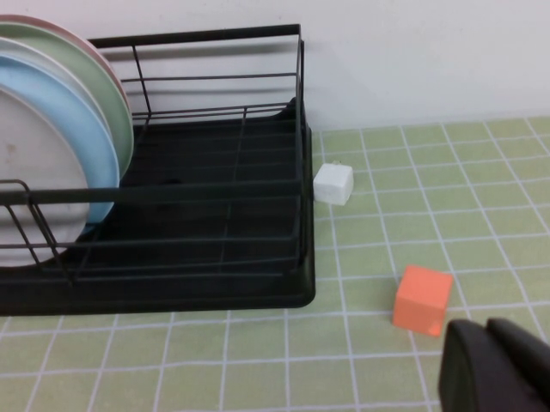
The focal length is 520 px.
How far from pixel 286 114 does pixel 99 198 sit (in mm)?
334

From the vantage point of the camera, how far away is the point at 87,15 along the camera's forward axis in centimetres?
61.3

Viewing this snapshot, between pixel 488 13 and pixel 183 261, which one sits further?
pixel 488 13

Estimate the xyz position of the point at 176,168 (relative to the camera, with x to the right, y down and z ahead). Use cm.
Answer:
(-11.0, -5.5, 59.2)

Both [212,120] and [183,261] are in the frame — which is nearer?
[183,261]

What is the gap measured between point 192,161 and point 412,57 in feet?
0.937

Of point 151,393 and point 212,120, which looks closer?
point 151,393

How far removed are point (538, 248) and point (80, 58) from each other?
1.445ft

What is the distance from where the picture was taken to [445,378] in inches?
4.55

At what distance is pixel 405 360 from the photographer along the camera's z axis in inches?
15.39

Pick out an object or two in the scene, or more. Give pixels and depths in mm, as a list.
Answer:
- grey plate (39, 159): 452 mm
- orange cube (421, 299): 394 mm
- rack (216, 193): 376 mm

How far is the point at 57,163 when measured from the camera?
17.85 inches

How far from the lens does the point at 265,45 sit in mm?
623

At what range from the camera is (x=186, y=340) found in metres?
0.413

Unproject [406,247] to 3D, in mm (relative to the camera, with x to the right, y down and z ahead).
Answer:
(123, 28, 479)

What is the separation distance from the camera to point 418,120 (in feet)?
2.200

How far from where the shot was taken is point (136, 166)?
1.964 feet

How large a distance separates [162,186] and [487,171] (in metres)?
0.361
